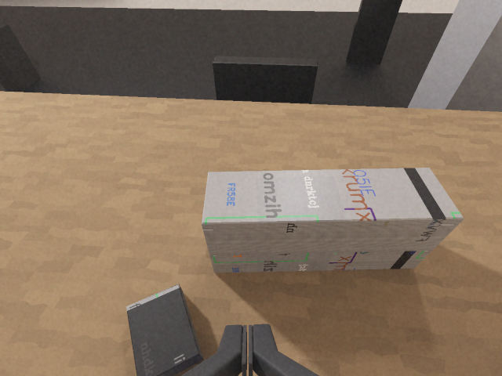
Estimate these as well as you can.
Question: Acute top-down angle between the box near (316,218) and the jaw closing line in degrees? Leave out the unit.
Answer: 0

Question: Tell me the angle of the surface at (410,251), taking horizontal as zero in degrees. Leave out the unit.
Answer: 90

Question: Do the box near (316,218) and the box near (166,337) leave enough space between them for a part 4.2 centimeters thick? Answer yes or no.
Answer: No.

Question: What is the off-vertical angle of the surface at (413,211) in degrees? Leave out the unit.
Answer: 90

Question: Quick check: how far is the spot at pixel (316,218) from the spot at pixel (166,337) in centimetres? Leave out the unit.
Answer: 12.9

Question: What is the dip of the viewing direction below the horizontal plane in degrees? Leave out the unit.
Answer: 48

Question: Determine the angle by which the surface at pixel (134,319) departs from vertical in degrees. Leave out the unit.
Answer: 90

